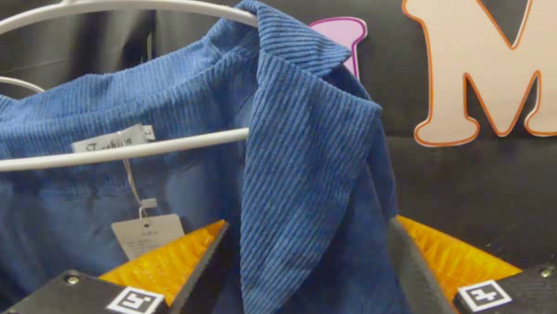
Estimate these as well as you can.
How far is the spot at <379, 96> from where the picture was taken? around 19.7 in
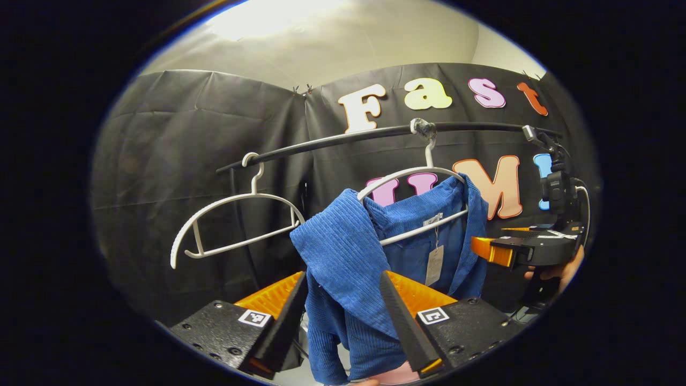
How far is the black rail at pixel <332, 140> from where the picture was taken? around 10.7 in
